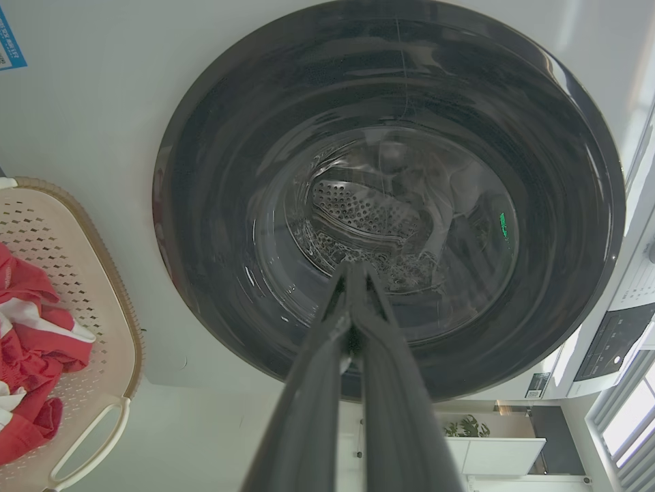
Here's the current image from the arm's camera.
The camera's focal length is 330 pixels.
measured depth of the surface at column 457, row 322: 0.417 meters
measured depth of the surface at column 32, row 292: 0.399 meters
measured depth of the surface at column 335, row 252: 0.440 meters
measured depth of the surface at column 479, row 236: 0.361 meters
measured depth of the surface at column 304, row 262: 0.445 meters
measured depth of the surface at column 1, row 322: 0.362 meters
